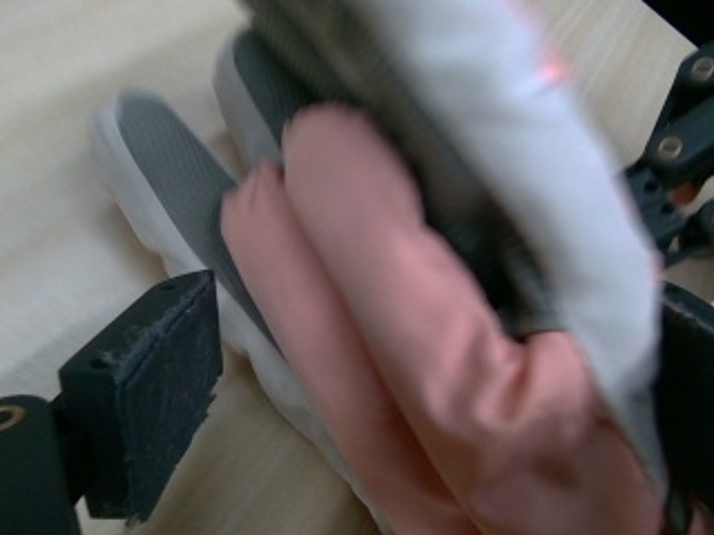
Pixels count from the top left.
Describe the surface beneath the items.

It is a light-coloured surface with a wood-like grain.

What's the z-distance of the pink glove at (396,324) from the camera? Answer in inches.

About 3 in.

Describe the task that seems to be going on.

A gripper seems to be grasping or handling soft fabric items that look like gloves.

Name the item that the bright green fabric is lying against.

The fabric isn't bright green; it's pink, and it lies against grey and white fabric.

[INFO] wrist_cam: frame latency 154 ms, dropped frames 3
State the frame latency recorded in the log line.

154 ms

